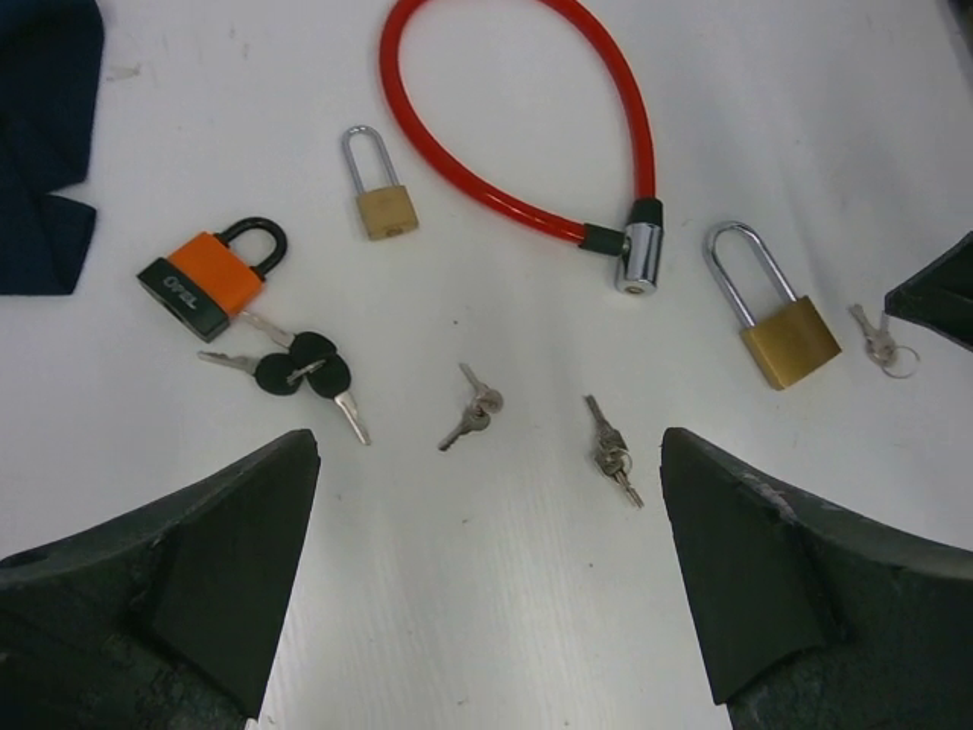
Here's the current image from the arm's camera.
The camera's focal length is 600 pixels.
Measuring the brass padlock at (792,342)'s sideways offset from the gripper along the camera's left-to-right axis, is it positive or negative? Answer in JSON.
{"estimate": "positive"}
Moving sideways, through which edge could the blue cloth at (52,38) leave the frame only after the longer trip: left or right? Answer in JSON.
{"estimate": "right"}
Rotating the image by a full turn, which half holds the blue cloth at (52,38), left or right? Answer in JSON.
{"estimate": "left"}
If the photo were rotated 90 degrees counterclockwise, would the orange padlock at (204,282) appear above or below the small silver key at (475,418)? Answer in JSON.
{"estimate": "below"}
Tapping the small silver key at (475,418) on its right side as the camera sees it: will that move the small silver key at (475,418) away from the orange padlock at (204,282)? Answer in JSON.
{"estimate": "no"}
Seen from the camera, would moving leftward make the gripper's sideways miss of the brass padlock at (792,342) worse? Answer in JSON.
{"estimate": "yes"}
